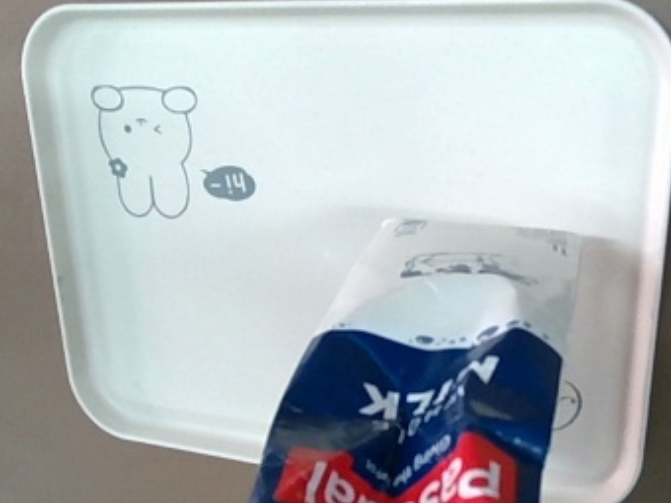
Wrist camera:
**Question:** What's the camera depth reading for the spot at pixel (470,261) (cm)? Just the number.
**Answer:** 22.5

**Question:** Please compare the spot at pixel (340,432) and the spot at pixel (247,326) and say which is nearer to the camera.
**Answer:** spot at pixel (340,432)

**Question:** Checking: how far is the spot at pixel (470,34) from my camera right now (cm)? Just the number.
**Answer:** 31.6

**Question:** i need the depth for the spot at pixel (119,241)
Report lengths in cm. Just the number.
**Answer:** 41.8

